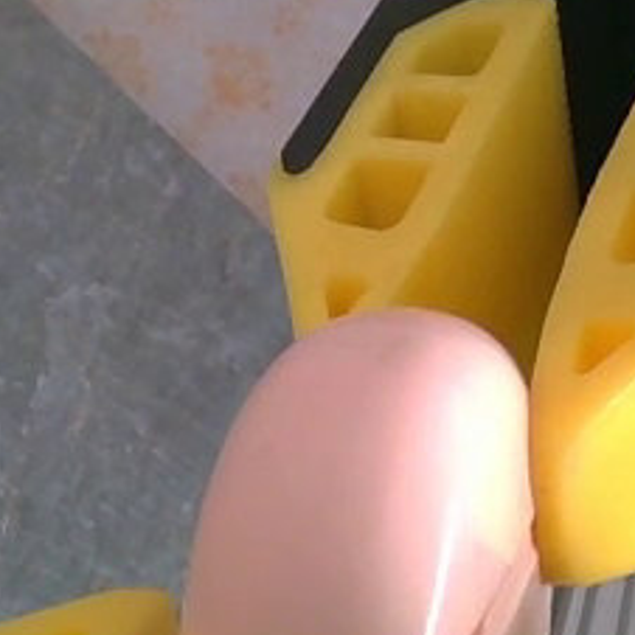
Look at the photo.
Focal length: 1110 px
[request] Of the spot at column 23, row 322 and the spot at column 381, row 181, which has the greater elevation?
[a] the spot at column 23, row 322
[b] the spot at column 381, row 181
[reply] b
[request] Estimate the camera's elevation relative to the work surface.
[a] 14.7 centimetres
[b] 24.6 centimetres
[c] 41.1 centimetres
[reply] c
